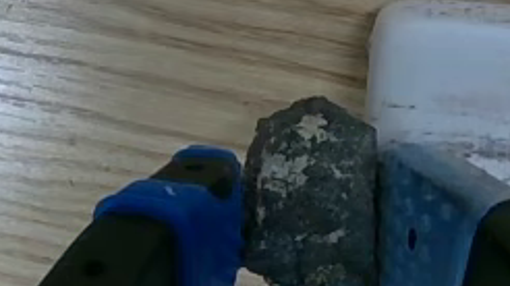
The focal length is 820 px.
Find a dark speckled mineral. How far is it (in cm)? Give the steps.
Location: (312, 152)
Edges: (245, 207), (374, 207)
Span in the image = 374 - 245 = 129 px
Real span ≈ 2.1 cm
Distance = focal length · real span / span in the image = 820 · 2.1 / 129 = 13.3 cm
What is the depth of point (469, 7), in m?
0.114
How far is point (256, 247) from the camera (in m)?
0.134
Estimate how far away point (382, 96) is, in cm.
11.7
